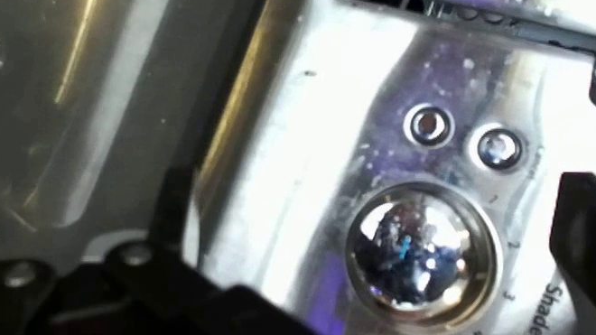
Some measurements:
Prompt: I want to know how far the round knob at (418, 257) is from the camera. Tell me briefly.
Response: The estimated depth of the round knob at (418, 257) from the camera is 176 millimeters.

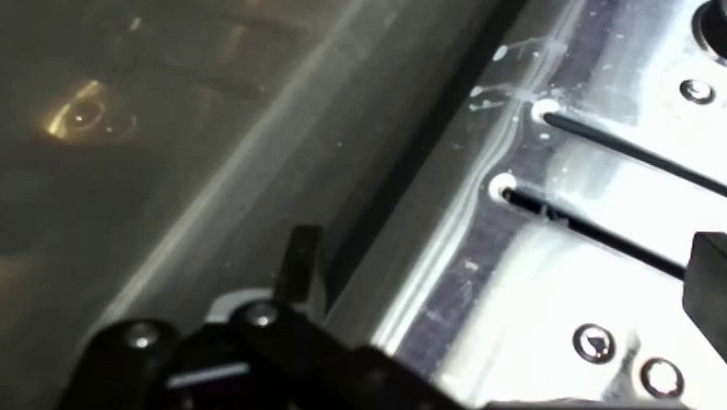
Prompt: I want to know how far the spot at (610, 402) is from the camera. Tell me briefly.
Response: The estimated depth of the spot at (610, 402) from the camera is 181 millimeters.

